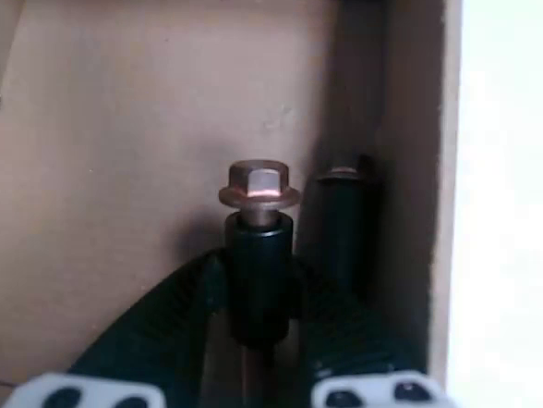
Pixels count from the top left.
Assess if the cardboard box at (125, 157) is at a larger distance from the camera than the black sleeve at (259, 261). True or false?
True
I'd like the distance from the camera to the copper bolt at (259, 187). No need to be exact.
11 centimeters
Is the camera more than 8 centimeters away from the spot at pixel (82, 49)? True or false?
True
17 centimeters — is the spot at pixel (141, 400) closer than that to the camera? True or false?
True
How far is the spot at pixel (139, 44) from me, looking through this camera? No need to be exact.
16 centimeters
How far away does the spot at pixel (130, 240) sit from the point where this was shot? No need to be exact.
14 centimeters
